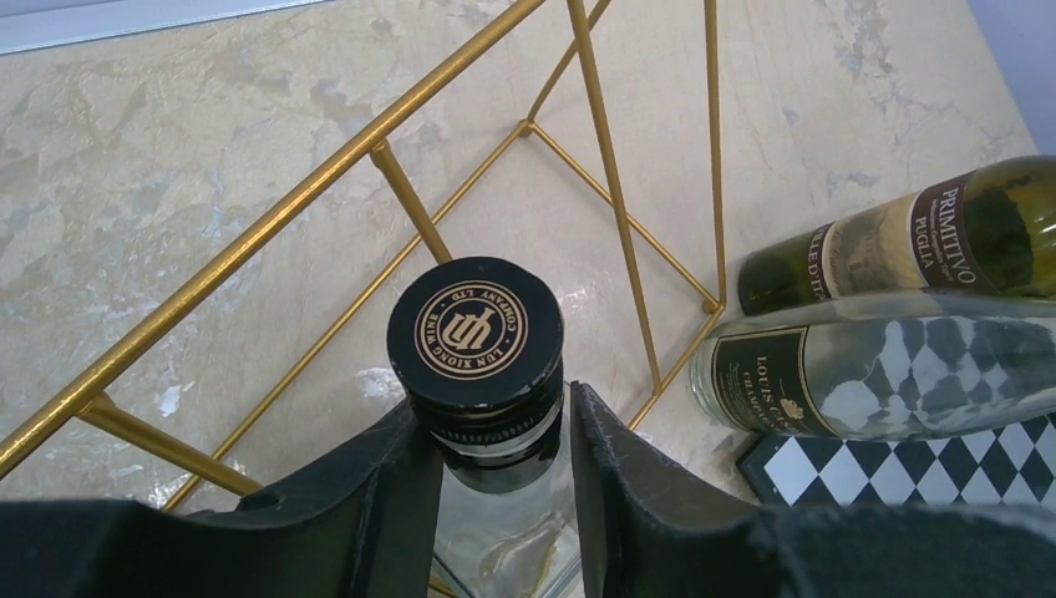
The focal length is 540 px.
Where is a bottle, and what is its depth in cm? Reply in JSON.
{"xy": [910, 364], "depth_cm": 24.7}
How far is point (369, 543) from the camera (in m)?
0.07
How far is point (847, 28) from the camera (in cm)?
52.8
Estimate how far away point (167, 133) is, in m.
0.31
